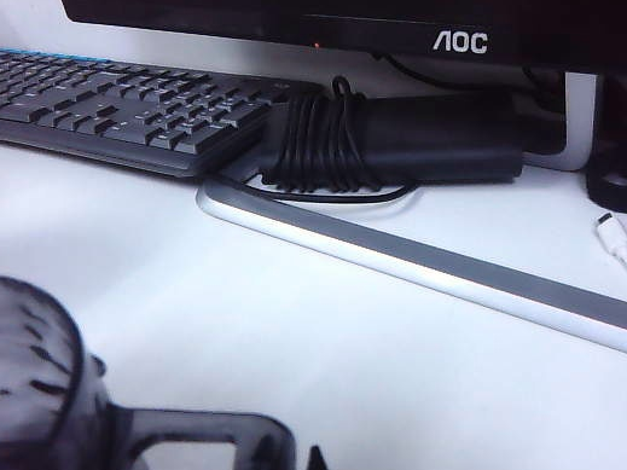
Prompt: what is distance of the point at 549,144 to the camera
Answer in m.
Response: Roughly 0.296 meters

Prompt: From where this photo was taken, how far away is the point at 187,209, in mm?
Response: Roughly 319 millimeters

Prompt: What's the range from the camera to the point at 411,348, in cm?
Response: Roughly 21.2 centimeters

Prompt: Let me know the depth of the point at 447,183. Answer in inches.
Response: Roughly 12.4 inches

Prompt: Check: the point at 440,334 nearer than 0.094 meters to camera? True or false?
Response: False

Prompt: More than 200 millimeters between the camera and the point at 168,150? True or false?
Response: True

